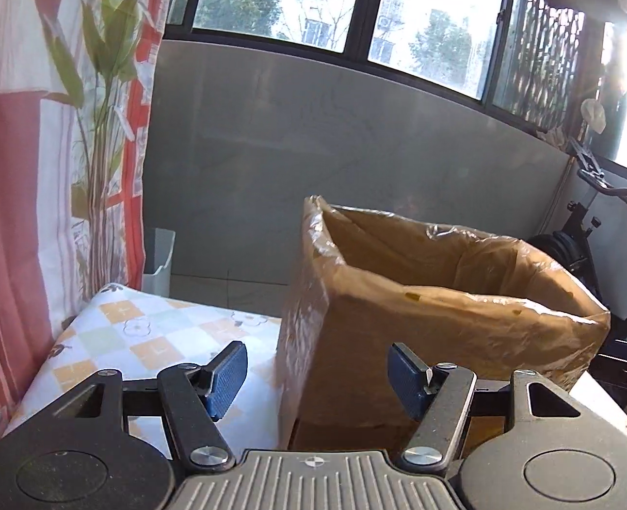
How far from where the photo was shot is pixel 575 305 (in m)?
0.318

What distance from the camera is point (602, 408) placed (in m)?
0.472

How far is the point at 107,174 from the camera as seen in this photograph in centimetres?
52.9

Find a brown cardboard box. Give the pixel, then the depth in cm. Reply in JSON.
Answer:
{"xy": [419, 323], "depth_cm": 23.1}

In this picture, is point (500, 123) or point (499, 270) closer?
point (499, 270)

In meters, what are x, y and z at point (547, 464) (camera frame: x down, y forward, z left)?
(0.039, 0.050, -0.044)

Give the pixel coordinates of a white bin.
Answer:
[158, 259]

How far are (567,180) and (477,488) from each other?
2.241m

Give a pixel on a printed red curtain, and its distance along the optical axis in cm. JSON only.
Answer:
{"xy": [7, 177], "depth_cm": 26.5}

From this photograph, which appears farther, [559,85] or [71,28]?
[559,85]

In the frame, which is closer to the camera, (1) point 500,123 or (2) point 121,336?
(2) point 121,336

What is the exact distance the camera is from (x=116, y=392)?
80 mm

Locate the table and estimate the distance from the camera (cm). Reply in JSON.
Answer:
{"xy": [144, 333], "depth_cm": 44.9}

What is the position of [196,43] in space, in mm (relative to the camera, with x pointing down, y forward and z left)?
(-799, 1154, 441)

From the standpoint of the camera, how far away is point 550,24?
4.937 feet

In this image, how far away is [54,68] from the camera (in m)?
0.295

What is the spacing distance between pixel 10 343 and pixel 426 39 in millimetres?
1824

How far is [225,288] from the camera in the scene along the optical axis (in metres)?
1.567

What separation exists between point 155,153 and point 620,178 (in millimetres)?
2293

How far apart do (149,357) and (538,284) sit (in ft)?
1.600

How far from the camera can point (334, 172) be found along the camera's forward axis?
1.484 m
